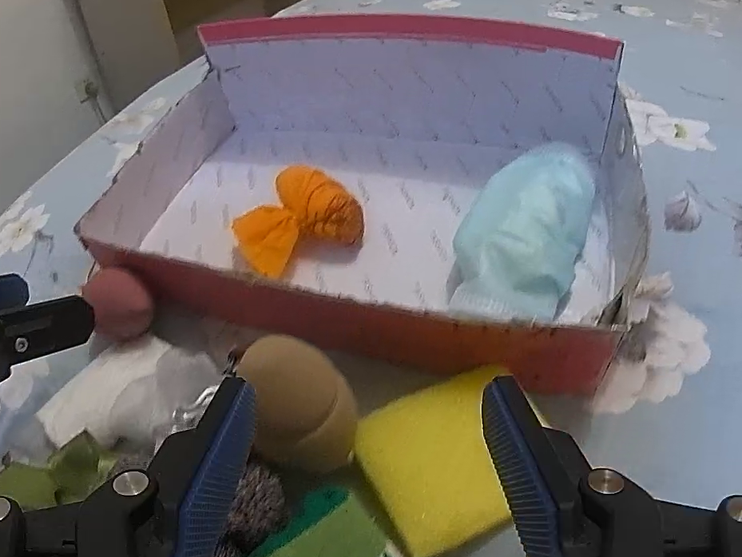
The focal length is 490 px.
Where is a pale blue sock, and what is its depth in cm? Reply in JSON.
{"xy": [524, 228], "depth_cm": 21.7}
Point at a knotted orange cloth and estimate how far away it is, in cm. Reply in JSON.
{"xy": [304, 220], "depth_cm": 25.3}
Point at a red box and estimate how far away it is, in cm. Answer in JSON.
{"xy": [372, 320], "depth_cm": 18.8}
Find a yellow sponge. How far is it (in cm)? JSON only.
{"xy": [436, 467], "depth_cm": 15.9}
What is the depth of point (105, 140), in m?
0.417
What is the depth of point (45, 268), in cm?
28.7
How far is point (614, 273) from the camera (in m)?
0.222
